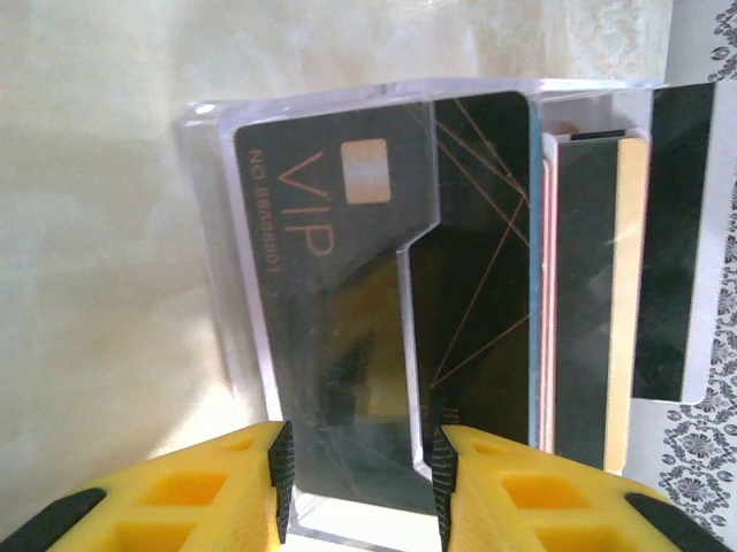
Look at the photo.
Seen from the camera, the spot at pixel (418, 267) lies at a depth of 8.5 cm.
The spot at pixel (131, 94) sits 8.2 cm from the camera.
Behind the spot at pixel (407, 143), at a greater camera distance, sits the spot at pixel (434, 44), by 7.2 cm.
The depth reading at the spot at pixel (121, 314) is 8.5 cm.
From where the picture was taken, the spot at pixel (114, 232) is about 8.2 cm away.
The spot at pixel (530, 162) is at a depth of 7.4 cm.
